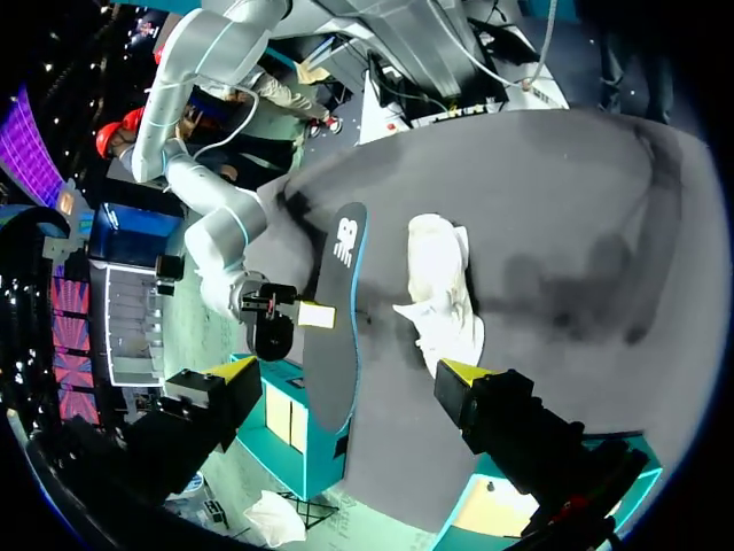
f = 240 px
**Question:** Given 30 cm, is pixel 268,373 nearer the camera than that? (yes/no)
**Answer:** no

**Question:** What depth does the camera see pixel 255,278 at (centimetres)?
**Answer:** 38.6

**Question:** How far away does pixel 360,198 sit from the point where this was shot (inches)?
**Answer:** 22.7

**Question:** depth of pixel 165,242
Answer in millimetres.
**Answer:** 4813

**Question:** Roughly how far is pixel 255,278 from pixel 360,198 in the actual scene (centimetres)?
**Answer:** 32.5

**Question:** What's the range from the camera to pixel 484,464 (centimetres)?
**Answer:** 23.4

